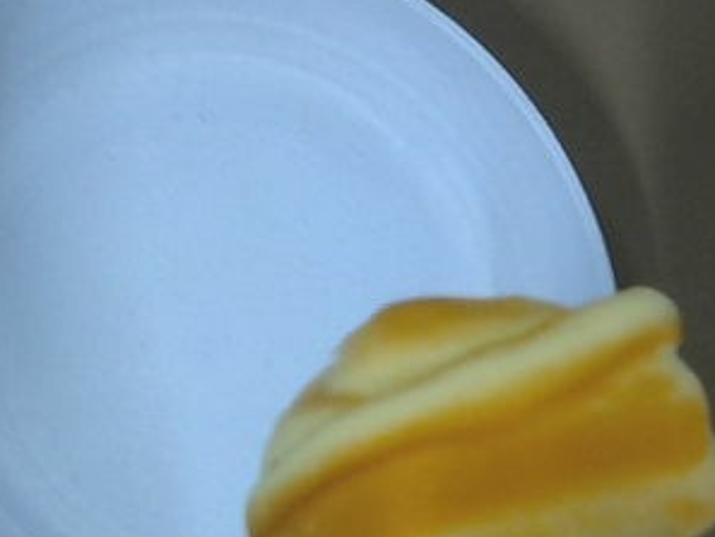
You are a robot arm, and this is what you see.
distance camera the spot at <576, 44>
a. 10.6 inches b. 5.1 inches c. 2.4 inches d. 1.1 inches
a.
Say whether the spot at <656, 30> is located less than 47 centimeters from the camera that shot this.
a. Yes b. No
a.
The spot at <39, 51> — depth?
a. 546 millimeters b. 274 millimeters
b.
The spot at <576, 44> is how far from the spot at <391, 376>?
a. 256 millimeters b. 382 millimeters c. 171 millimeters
c.
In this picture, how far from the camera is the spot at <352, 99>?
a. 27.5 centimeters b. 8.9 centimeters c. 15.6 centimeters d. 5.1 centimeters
a.
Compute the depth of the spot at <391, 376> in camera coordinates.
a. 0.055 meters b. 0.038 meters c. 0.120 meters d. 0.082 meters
c.
